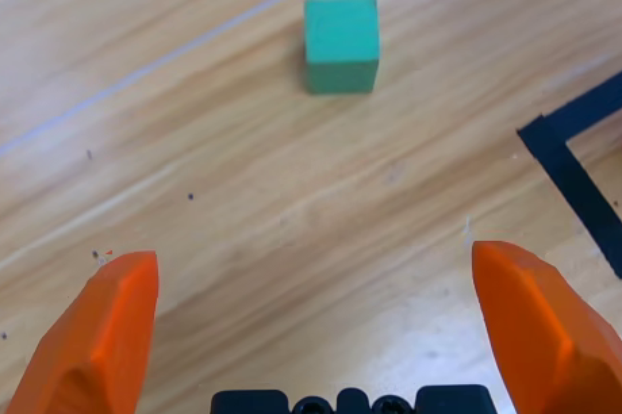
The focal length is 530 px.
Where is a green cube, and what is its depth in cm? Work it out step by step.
Pixel: (341, 43)
Edges: (304, 43), (379, 43)
Size in pixels = 379 - 304 = 75 px
True size ≈ 4.1 cm
Depth = focal length × true size / size in pixels = 530 × 4.1 / 75 = 29.0 cm
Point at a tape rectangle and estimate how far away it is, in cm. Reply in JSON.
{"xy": [583, 186], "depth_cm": 30.9}
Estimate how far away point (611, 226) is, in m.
0.304
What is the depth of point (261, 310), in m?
0.308
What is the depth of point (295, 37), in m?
0.338
